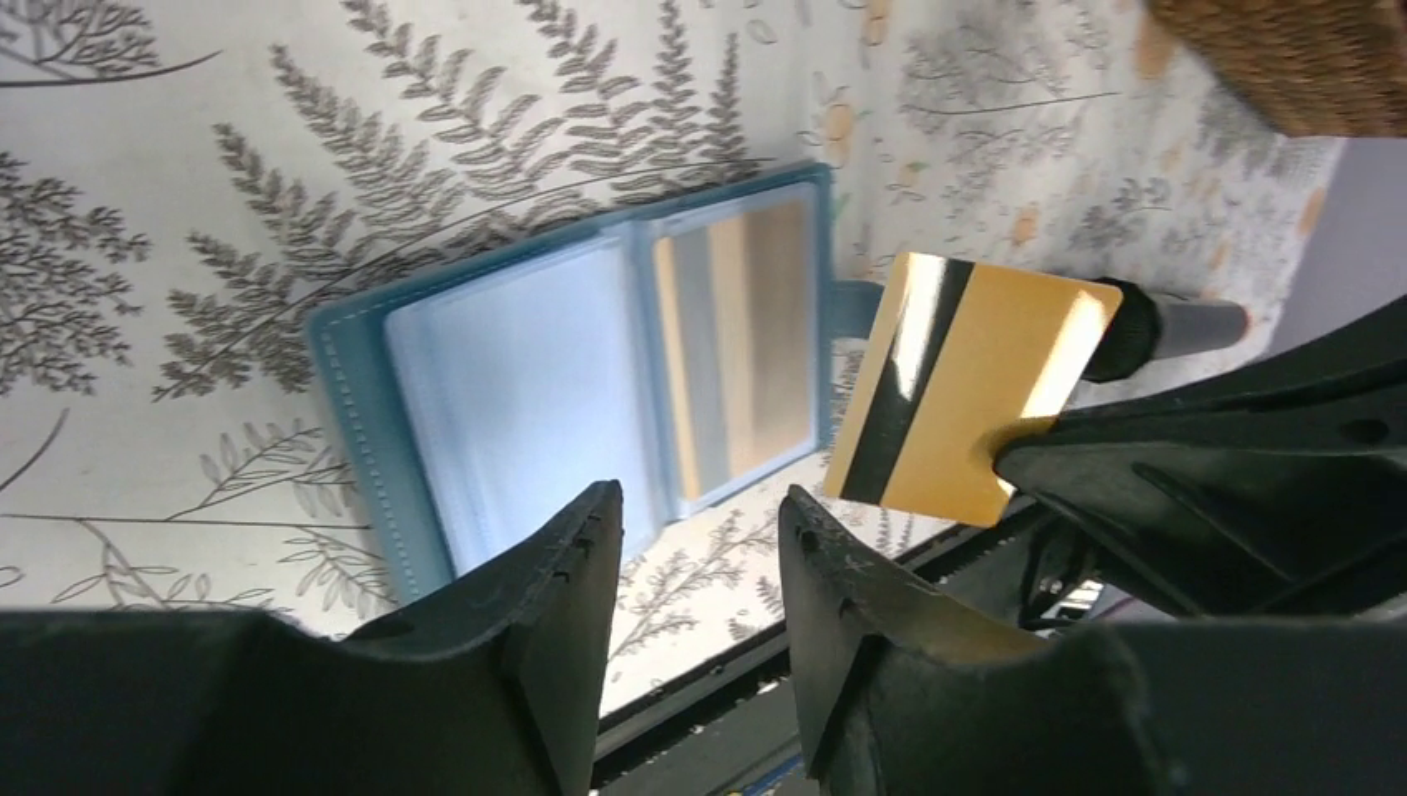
Q: Going by the picture, should the small blue card holder at (x=379, y=422) be shifted right or left to make it more off-centre?
[a] right
[b] left
A: [b] left
Q: Compared with panning right, does panning the camera left carry more or less chance of the tan-gold credit card at (x=989, y=330) blocking the middle of the view?
[a] more
[b] less
A: [b] less
